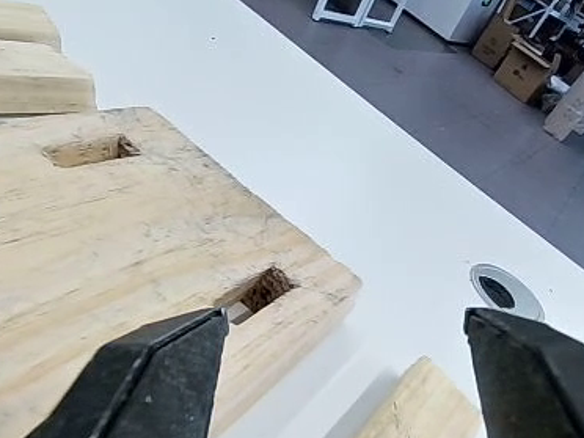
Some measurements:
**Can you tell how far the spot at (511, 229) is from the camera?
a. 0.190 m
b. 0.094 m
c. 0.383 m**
c. 0.383 m

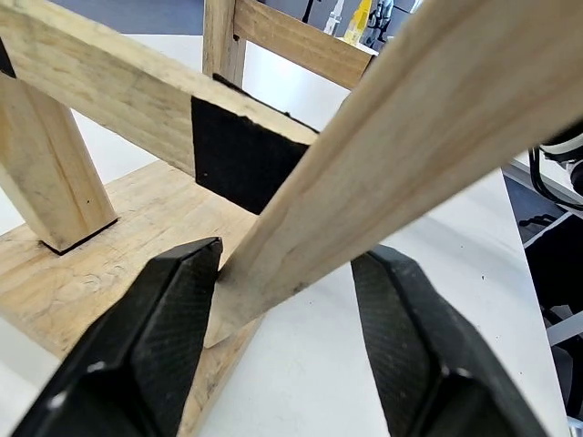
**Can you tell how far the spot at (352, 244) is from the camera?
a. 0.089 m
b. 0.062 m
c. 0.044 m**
b. 0.062 m

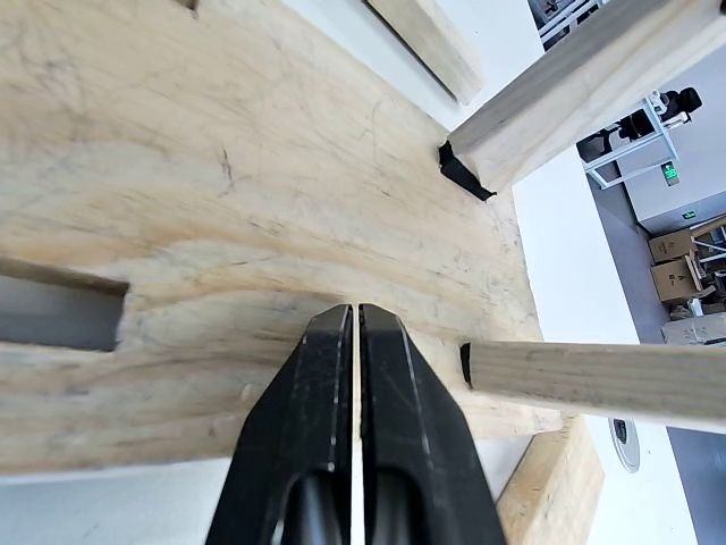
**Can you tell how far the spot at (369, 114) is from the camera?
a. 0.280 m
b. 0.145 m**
b. 0.145 m

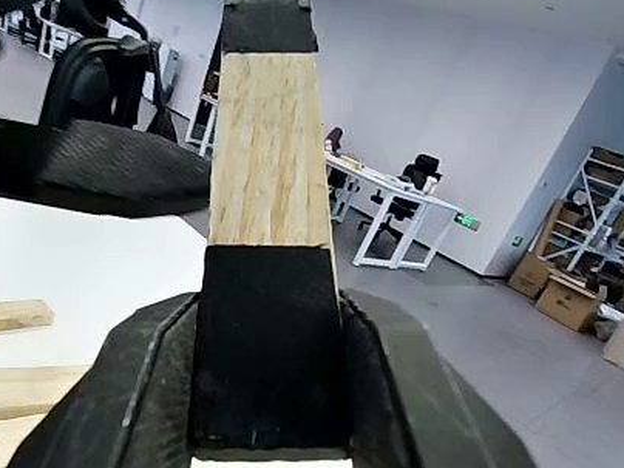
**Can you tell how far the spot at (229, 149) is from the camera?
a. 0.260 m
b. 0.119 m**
b. 0.119 m

